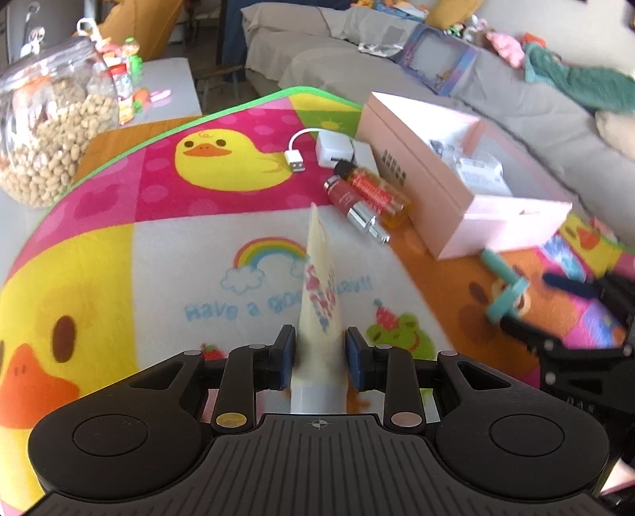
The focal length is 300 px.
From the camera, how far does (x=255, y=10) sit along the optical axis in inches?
53.80

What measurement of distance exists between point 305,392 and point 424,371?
0.166 ft

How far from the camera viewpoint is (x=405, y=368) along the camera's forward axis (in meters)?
0.09

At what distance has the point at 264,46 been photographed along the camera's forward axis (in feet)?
4.29

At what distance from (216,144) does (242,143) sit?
0.03 m

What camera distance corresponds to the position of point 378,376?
0.316 feet

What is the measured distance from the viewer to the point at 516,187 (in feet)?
1.07

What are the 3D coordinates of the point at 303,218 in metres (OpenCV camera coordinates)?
(-0.013, -0.036, 0.240)

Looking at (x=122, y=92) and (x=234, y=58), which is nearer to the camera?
(x=122, y=92)

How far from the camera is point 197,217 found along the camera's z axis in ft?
0.69

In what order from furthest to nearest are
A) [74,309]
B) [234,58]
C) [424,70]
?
[234,58] > [424,70] > [74,309]

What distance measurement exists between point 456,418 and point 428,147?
0.740 feet

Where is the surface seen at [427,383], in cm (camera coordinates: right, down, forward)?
(3.7, 4.1, 9.0)

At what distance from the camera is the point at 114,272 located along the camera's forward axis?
16.5cm

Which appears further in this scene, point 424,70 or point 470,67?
point 424,70

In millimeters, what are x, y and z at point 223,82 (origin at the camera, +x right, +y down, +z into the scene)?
(-586, -1106, 1523)

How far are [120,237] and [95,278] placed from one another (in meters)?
0.04

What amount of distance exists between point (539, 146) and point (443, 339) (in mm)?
1017

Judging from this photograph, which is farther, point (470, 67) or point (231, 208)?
point (470, 67)

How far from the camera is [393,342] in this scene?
18.3 centimetres

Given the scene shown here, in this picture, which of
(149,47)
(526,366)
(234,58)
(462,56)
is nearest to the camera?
(526,366)

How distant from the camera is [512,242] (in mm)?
259
